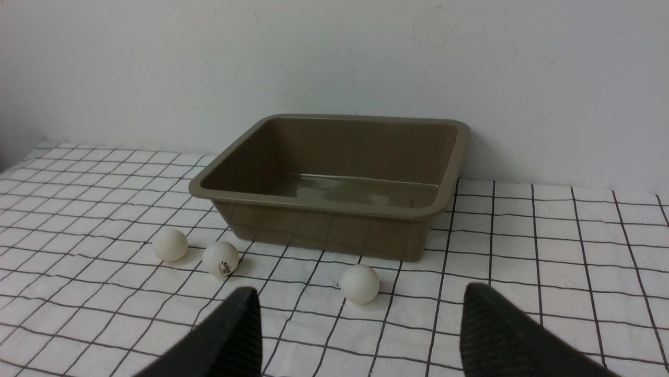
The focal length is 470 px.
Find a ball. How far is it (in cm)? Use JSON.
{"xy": [358, 284], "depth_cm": 47.0}
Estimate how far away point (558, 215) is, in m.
0.58
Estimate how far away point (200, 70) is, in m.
0.73
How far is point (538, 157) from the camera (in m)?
0.62
